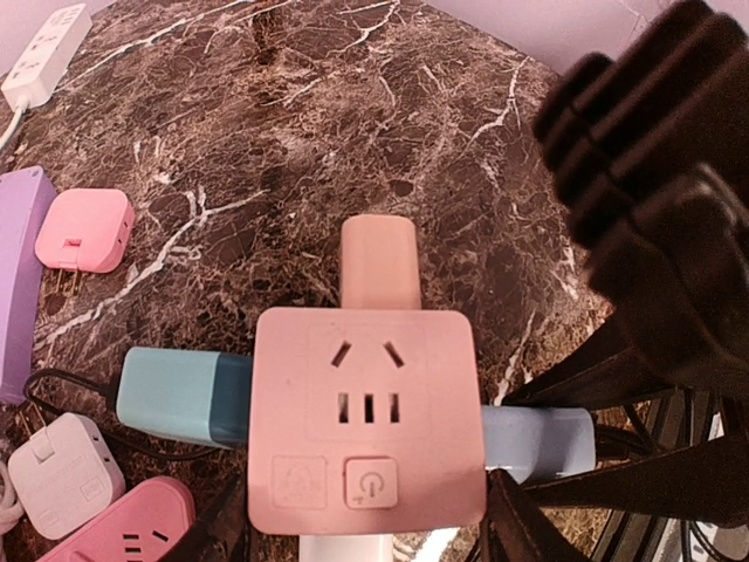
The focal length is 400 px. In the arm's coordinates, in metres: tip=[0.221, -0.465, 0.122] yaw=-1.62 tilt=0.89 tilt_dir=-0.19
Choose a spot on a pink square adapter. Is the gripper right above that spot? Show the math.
Pink square adapter: at (87, 227)
Where the gripper would land: (373, 495)
Gap right in the picture ≈ -0.165 m
Gap up in the picture ≈ 0.134 m
Picture right, in the arm's axes = (cos(yaw), sin(yaw)) = (cos(-1.62), sin(-1.62)) = (-0.049, -0.999)
Picture up, in the arm's axes = (-sin(yaw), cos(yaw)) = (0.999, -0.049)
Move = gap right · picture right + gap up · picture up = -0.165 · (-0.049, -0.999) + 0.134 · (0.999, -0.049) = (0.142, 0.158) m
Target = tip + move = (0.221, -0.465) + (0.142, 0.158) = (0.363, -0.307) m
Distance to move = √(0.142² + 0.158²) = 0.212 m
Lined up (within 0.02 m)? 0.212 ≥ 0.02, so no
